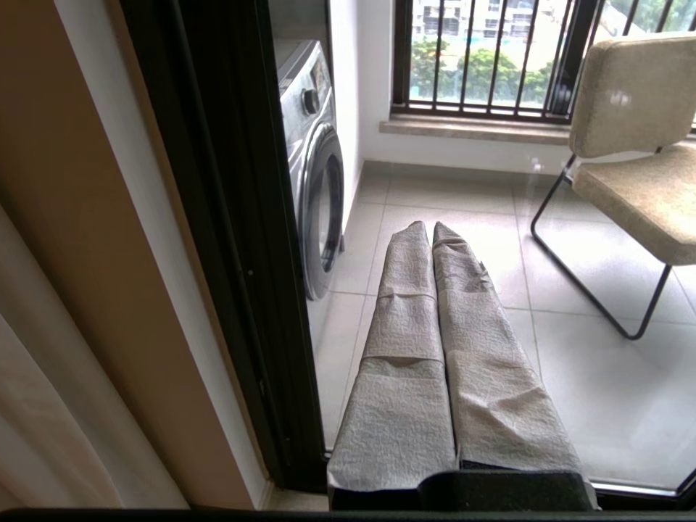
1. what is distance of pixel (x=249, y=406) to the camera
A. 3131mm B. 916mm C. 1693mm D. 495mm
B
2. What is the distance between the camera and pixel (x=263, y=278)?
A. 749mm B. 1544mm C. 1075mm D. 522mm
A
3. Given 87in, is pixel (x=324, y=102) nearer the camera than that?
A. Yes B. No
A
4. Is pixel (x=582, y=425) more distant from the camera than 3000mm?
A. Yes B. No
B
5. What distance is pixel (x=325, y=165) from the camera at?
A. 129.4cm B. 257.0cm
A
